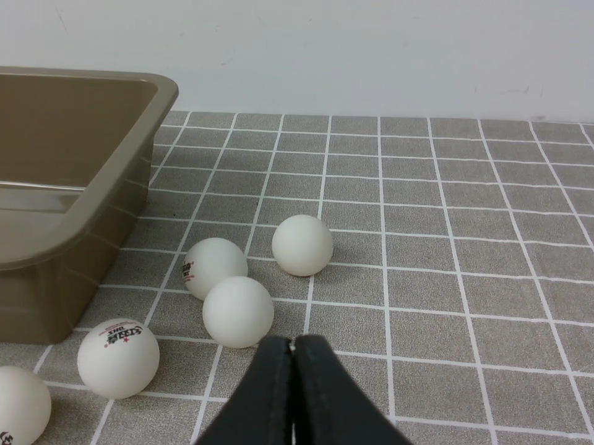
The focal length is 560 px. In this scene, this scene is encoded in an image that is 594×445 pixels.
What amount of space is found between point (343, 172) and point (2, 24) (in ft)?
1.19

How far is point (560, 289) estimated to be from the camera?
373 mm

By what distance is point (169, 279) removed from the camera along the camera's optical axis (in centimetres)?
37.4

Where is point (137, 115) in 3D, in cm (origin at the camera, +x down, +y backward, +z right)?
(-8.2, -42.7, -12.2)

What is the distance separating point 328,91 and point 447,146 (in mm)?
130

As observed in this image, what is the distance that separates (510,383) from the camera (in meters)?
0.31

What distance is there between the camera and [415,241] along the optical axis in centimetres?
41.1

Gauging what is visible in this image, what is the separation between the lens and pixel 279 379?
0.311 feet

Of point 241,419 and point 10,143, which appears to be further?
point 10,143

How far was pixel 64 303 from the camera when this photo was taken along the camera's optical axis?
1.015ft

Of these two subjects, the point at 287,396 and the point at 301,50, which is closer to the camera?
the point at 287,396

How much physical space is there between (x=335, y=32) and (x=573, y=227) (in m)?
0.27

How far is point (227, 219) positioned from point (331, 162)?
4.85 inches

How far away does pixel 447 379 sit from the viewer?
1.021 ft

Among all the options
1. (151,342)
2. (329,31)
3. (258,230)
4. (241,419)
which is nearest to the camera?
(241,419)

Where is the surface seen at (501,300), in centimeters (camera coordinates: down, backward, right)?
(5.0, -36.4, 13.0)

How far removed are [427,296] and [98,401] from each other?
0.21 m

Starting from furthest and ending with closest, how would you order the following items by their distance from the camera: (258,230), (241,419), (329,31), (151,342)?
(329,31)
(258,230)
(151,342)
(241,419)

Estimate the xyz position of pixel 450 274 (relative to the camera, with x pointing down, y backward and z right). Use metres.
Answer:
(0.035, -0.383, 0.104)

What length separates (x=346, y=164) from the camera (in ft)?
1.64

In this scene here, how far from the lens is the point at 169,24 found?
532 millimetres

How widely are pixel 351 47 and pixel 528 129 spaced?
0.19 meters
